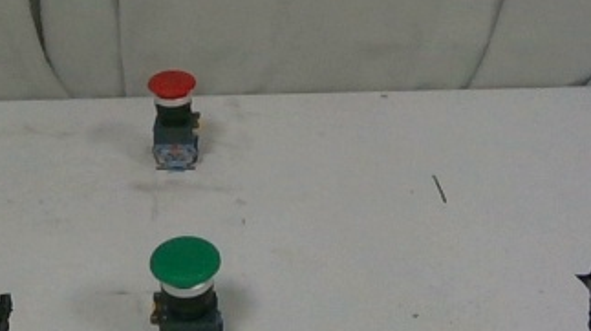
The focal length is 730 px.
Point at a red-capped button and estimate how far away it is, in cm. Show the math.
Position in the image: (169, 85)
Edges: (149, 85), (194, 85)
Apparent size = 194 - 149 = 45 px
Real size ≈ 3.6 cm
Distance from the camera = focal length · real size / apparent size = 730 · 3.6 / 45 = 58.4 cm
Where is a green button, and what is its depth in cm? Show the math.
Position in the image: (185, 262)
Edges: (150, 262), (220, 262)
Apparent size = 220 - 150 = 70 px
Real size ≈ 3.7 cm
Distance from the camera = focal length · real size / apparent size = 730 · 3.7 / 70 = 38.6 cm
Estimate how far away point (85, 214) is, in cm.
55.1
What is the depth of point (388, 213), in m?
0.544
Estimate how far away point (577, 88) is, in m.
0.701
